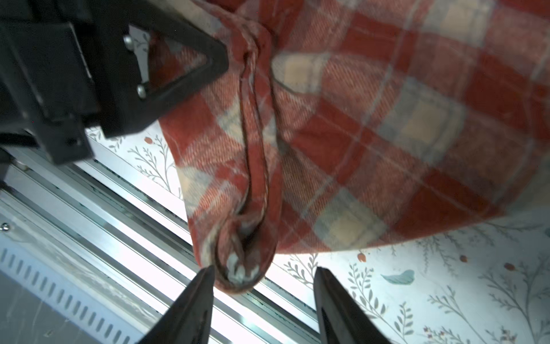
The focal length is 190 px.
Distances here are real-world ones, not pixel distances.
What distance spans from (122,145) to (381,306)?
293 millimetres

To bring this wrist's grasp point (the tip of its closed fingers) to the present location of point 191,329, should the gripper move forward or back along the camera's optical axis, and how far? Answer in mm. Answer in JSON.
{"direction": "back", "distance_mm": 31}

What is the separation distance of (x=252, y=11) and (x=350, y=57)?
0.084m

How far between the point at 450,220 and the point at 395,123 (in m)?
0.087

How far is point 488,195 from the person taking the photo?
14.9cm

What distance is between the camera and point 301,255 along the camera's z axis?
0.613ft

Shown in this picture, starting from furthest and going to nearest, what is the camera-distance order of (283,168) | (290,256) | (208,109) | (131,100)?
(290,256) → (283,168) → (208,109) → (131,100)

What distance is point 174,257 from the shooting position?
205mm

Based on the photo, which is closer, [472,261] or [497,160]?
[497,160]

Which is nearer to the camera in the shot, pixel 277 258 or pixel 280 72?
pixel 280 72

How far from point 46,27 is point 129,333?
10.65 inches

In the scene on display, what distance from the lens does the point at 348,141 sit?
15.3cm

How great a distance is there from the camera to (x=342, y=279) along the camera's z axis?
18.4 centimetres

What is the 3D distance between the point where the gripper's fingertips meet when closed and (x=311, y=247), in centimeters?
8.2

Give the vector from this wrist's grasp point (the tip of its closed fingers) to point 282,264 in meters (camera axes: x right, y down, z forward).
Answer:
(0.012, 0.036, 0.095)

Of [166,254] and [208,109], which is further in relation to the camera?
[166,254]

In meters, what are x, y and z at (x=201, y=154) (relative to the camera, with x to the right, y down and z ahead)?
(-0.049, -0.011, 0.141)

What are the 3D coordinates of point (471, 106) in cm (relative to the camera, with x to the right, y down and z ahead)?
(15.1, -4.4, 14.3)

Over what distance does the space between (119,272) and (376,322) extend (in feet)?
0.880

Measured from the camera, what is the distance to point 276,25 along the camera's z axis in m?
0.154

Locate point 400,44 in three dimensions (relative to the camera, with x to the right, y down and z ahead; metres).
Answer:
(0.100, -0.089, 0.146)

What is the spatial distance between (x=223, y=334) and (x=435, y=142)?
0.845ft

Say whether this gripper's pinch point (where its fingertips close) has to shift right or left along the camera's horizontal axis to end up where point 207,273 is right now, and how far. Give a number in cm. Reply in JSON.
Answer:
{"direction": "left", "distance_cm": 2.8}

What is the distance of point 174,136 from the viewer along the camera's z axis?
14.1cm

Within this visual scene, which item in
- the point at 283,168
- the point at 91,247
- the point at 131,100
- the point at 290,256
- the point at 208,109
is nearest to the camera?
the point at 131,100

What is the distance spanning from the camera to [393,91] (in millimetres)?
143

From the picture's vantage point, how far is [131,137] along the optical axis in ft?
0.634
